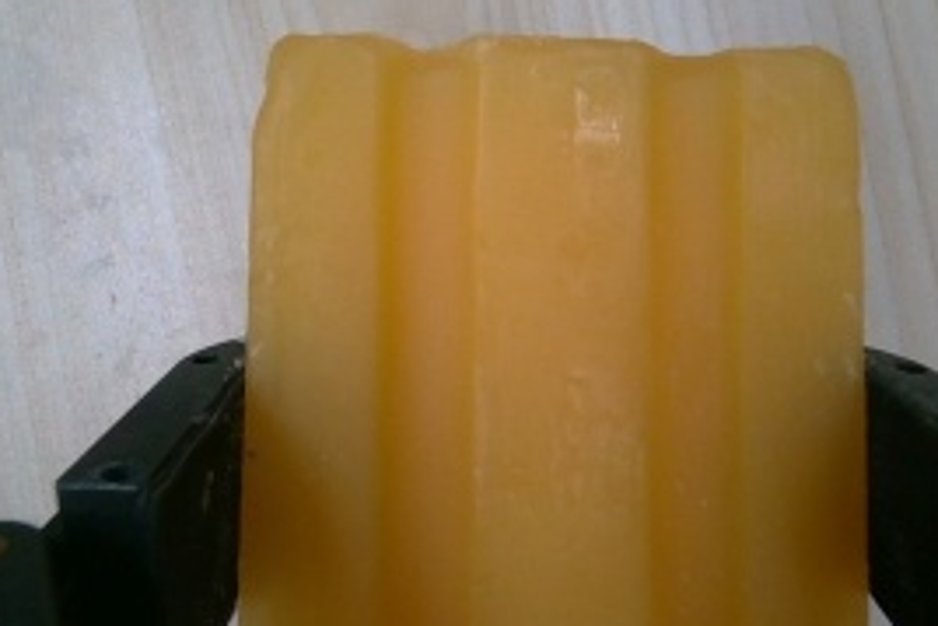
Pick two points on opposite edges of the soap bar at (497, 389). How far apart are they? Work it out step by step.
Actual span ≈ 6.5 cm
Edge pixels: (250, 389), (862, 389)
Span in the image = 862 - 250 = 612 px
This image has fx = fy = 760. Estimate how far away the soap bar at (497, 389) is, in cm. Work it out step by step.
Depth = focal length × actual span / span in the image = 760 × 6.5 / 612 = 8.1 cm
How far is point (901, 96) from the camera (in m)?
0.177
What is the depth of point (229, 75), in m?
0.175
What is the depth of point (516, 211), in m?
0.078
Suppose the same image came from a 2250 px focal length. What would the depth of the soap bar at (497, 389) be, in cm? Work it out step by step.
Depth = focal length × actual span / span in the image = 2250 × 6.5 / 612 = 23.9 cm
